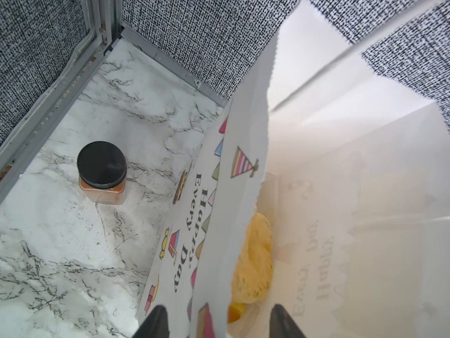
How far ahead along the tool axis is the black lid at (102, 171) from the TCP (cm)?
13.0cm
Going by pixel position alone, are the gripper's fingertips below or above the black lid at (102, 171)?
below
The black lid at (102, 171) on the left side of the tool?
yes
